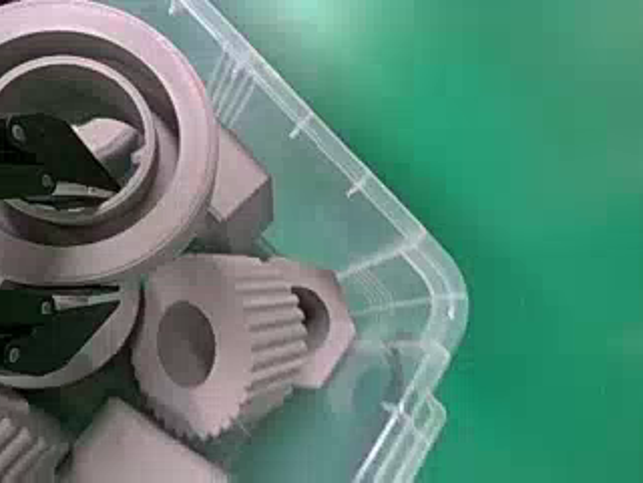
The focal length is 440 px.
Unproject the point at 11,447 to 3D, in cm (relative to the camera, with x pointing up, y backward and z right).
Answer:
(-9.0, -17.9, -13.6)

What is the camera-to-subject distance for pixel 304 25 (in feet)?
1.496

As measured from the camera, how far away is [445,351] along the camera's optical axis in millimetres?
250

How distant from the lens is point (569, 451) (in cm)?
45.9

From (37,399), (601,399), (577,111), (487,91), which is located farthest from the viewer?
(577,111)

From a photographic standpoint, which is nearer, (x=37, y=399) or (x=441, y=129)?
(x=37, y=399)

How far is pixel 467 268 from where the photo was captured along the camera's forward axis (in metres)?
0.467

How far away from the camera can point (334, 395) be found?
11.23 inches

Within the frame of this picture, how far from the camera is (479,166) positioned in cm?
51.5

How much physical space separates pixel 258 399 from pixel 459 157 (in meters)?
0.378

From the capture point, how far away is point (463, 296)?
0.865 ft

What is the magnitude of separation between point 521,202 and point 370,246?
321 millimetres

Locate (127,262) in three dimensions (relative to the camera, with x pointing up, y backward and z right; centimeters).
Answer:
(-0.7, -13.6, -6.2)

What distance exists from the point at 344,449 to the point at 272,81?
0.672 feet

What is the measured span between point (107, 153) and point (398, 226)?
0.171 m

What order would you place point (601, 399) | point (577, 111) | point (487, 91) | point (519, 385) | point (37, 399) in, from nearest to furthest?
point (37, 399) < point (519, 385) < point (601, 399) < point (487, 91) < point (577, 111)

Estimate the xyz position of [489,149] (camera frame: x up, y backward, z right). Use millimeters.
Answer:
(109, -530, 199)

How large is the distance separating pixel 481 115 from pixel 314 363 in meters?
0.389

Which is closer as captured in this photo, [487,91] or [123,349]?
[123,349]

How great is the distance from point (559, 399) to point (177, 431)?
1.351 feet

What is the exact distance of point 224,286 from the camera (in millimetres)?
233

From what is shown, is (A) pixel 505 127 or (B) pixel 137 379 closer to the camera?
(B) pixel 137 379

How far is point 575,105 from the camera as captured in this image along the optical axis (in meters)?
0.628
